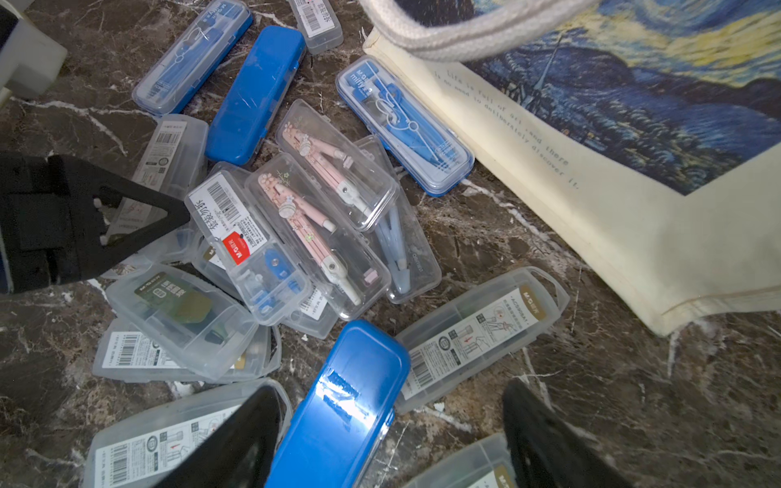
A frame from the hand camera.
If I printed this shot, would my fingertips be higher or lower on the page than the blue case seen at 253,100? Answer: lower
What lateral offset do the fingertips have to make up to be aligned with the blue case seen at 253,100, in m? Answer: 0.137 to the left
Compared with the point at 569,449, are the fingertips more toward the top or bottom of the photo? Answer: top
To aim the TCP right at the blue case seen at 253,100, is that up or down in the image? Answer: up
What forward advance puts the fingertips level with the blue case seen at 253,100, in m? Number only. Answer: 0.237
